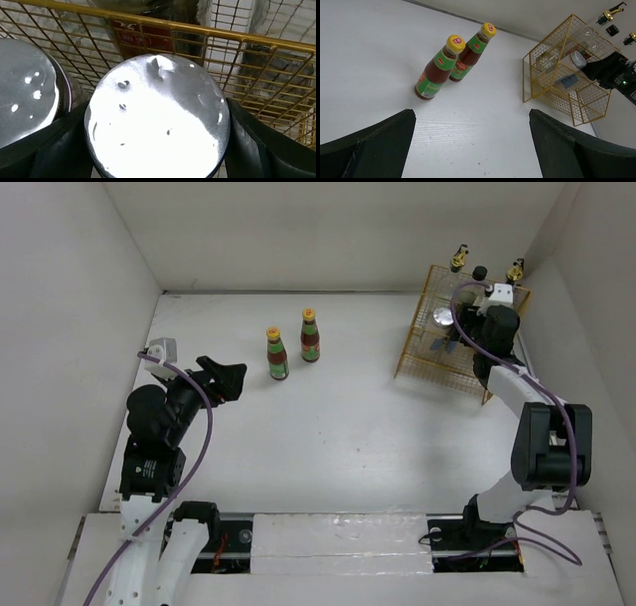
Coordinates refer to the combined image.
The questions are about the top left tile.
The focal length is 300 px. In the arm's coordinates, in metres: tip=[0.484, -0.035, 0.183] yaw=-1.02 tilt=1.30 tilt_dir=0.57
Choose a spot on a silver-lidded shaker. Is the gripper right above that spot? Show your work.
Silver-lidded shaker: pixel (156, 125)
Spot straight below the gripper: (160, 105)
Error right in the picture ≈ 0.003 m
Error up in the picture ≈ -0.018 m
Picture right, in the arm's axes = (cos(yaw), sin(yaw)) = (cos(-1.02), sin(-1.02)) = (0.523, -0.852)
Picture up, in the arm's axes = (-sin(yaw), cos(yaw)) = (0.852, 0.523)
Move = error right × picture right + error up × picture up = 0.003 × (0.523, -0.852) + (-0.018) × (0.852, 0.523) = (-0.014, -0.012) m
New position = tip + move = (0.484, -0.035) + (-0.014, -0.012) = (0.470, -0.047) m
Distance to move = √((-0.014)² + (-0.012)²) = 0.018 m
Lined up (within 0.02 m)? 0.018 < 0.02, so yes
